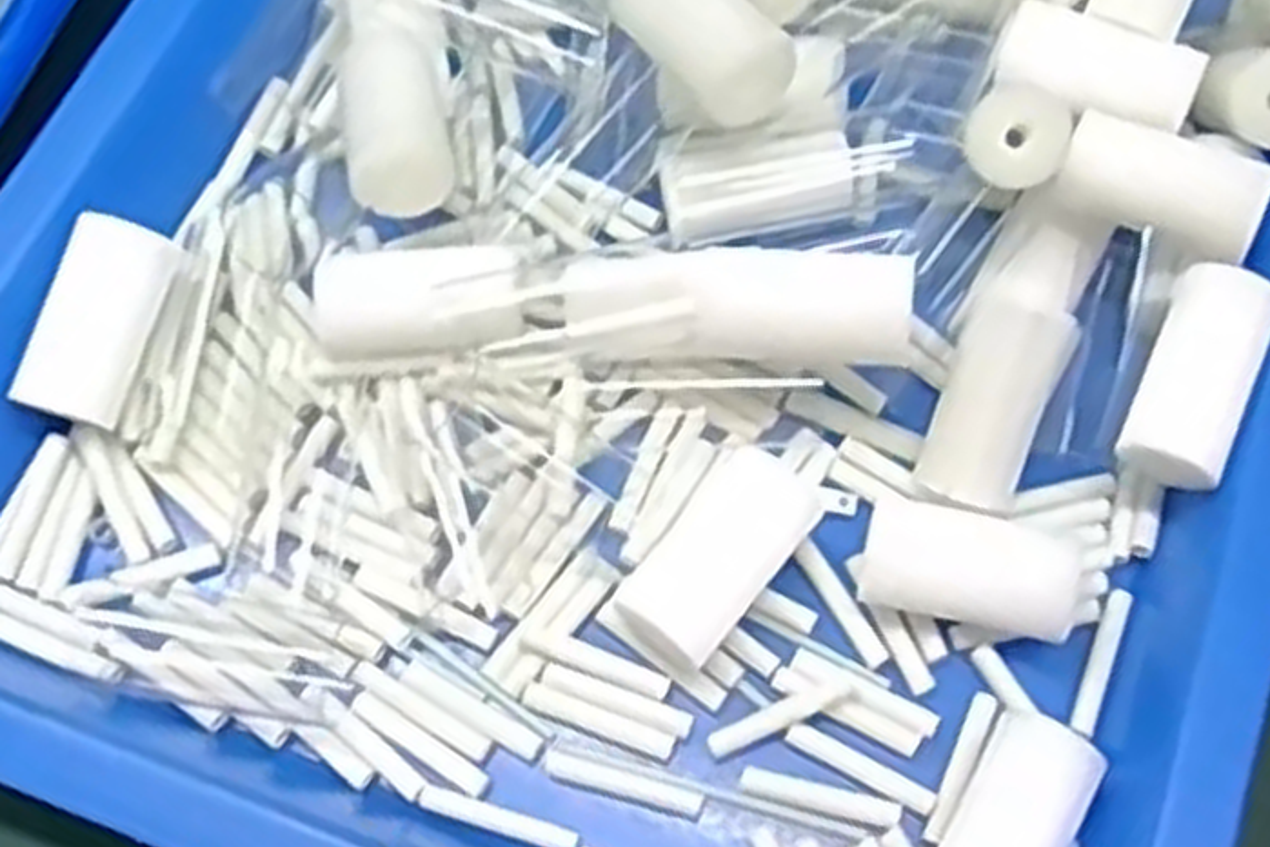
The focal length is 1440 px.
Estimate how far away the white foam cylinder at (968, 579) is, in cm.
27.8
